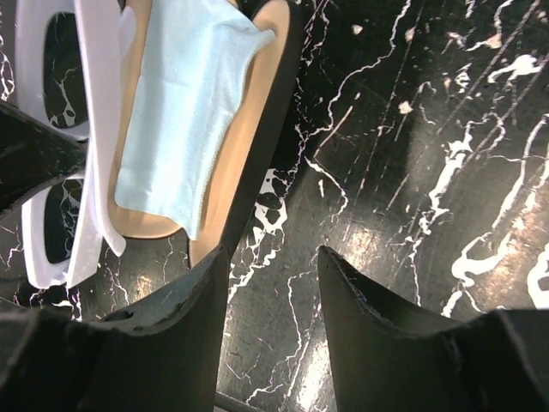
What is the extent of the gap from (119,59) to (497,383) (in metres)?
0.169

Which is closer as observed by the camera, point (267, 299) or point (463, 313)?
point (463, 313)

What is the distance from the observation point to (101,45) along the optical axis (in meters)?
0.137

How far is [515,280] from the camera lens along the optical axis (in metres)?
0.194

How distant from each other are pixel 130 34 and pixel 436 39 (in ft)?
0.491

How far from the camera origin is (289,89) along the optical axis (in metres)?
0.186

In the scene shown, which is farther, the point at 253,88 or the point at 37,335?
the point at 253,88

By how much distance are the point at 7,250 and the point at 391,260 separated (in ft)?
1.082

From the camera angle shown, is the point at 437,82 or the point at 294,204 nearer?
the point at 437,82

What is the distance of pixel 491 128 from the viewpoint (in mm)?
174

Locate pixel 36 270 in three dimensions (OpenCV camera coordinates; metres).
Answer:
(-0.121, 0.031, 0.167)

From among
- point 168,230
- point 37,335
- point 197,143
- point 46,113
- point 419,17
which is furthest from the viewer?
point 168,230

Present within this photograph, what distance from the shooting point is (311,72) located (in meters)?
0.189

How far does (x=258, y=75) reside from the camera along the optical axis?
17.8 cm

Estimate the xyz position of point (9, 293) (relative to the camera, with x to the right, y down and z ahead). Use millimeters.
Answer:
(-257, 80, 319)

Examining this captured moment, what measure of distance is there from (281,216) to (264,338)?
0.100 m

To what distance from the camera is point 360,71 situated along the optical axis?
0.599ft

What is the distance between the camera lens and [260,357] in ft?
0.858

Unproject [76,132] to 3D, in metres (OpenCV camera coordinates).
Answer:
(-0.095, -0.036, 0.157)

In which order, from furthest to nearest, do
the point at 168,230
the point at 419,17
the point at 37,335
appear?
the point at 168,230 → the point at 419,17 → the point at 37,335

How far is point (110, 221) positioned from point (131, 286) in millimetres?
116

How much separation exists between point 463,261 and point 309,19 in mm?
164

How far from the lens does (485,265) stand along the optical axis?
196mm
